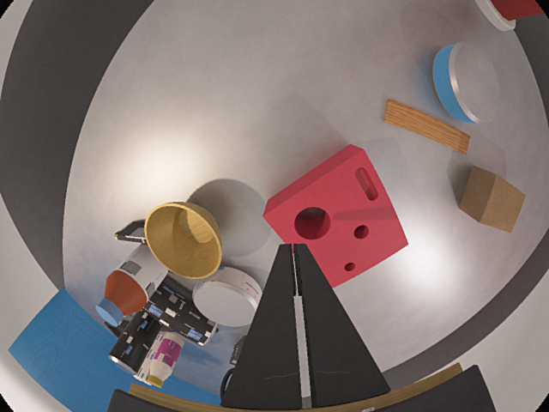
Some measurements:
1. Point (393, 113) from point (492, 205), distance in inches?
6
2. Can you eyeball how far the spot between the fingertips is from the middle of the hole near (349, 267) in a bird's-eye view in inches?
3
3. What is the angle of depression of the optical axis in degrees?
67
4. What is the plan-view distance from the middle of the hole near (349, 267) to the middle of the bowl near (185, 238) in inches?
6
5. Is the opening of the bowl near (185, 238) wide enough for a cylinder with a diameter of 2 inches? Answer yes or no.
Yes.
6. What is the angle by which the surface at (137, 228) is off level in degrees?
90
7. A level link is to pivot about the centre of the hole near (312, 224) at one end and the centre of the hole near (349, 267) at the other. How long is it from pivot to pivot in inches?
2
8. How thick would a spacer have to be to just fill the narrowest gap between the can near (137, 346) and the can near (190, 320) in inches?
1
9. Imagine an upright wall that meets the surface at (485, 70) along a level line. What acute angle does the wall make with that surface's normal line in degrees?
0
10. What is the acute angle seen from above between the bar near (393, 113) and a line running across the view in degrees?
8
